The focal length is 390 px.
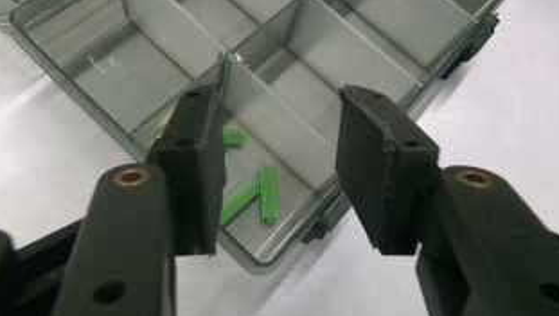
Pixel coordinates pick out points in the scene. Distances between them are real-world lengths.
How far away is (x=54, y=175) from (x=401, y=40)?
0.600 feet

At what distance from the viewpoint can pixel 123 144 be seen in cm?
13.4

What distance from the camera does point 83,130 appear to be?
0.549 ft

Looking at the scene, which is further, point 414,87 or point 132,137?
point 414,87

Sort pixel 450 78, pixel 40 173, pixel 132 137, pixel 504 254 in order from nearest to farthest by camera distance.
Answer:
pixel 504 254, pixel 132 137, pixel 40 173, pixel 450 78

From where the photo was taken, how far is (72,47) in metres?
0.177

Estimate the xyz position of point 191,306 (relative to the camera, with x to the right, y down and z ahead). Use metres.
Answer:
(-0.035, 0.059, 0.153)

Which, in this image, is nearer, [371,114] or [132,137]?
[371,114]

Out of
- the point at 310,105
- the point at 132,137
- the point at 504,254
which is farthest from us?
the point at 310,105

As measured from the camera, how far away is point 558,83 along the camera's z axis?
0.234 metres

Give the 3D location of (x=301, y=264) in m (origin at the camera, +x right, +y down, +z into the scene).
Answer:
(0.009, 0.045, 0.168)

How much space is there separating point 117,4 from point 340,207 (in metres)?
0.147

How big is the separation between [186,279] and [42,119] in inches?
3.70

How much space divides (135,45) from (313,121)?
94 millimetres

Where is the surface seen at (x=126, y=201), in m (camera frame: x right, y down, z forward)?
(-0.027, 0.008, 0.068)

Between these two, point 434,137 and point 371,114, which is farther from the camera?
point 434,137

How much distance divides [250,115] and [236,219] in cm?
4.5

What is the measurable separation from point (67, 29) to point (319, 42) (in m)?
0.120

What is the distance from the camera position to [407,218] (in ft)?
0.294

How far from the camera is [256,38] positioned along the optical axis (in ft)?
0.515

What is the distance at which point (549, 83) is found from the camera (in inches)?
9.15

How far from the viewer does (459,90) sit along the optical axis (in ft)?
0.712

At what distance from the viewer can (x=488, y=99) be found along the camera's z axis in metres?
0.219
